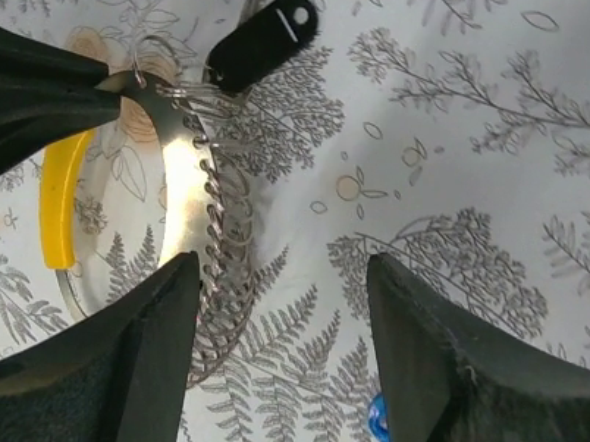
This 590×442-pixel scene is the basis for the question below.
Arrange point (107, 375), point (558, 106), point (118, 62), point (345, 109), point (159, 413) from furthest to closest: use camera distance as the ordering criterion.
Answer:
point (118, 62)
point (345, 109)
point (558, 106)
point (159, 413)
point (107, 375)

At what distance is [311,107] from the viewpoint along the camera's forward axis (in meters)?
0.211

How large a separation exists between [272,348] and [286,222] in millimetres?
51

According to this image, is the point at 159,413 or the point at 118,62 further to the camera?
the point at 118,62

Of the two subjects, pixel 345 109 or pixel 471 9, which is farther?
pixel 345 109

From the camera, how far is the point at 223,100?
0.227m

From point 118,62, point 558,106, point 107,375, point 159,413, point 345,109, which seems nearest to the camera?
point 107,375

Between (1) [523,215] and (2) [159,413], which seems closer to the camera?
(2) [159,413]

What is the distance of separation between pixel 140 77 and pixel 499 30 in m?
0.126

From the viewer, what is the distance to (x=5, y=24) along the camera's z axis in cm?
27.6

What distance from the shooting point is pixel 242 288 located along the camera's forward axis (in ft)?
0.753

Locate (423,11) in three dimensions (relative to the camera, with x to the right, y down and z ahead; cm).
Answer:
(4.3, -7.0, 18.9)

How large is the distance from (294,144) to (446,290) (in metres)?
0.076

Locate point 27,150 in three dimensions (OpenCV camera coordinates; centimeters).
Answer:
(-9.6, -2.5, 20.2)

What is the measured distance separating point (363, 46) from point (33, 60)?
11.0cm

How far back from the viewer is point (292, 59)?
212 millimetres

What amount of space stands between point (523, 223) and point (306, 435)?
0.116 metres

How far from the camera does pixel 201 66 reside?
0.752ft

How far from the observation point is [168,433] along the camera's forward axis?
0.115m

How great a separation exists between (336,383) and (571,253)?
0.315ft

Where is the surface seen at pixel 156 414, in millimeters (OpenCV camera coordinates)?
(-25, 35, 104)

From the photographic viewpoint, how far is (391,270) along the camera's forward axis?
129 mm

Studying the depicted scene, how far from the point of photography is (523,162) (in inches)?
7.16
